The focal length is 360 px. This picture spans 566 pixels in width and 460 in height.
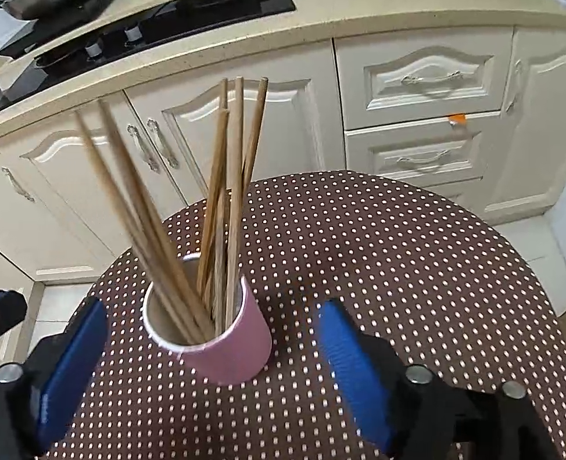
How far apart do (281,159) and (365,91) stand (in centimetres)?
24.1

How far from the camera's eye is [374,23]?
20.77 inches

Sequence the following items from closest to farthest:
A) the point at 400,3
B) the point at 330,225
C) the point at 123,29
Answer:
the point at 330,225 → the point at 400,3 → the point at 123,29

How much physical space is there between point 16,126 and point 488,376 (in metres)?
0.91

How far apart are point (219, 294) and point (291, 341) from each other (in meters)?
0.10

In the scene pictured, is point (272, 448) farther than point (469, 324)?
No

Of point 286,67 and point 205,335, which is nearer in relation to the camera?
point 205,335

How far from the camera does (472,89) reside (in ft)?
2.14

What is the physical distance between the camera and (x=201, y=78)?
596mm

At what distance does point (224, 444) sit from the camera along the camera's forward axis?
0.28 meters

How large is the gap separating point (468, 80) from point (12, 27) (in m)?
1.43

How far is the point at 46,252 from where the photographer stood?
3.349ft

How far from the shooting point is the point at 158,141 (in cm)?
68.4

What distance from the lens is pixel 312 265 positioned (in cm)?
37.1

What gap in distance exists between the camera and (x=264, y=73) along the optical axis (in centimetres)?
60.3

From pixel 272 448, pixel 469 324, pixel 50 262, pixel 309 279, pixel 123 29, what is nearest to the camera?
pixel 272 448

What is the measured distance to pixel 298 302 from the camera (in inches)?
13.75

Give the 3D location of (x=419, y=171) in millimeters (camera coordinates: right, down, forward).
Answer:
(347, -141, 846)

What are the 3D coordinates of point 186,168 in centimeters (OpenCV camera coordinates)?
(-21.6, -14.0, 77.6)

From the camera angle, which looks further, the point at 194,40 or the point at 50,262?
the point at 50,262

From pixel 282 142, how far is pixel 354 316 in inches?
19.44

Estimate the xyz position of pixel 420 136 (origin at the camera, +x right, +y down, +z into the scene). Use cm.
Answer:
(31.9, -20.3, 75.3)

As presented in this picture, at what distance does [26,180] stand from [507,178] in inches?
52.26
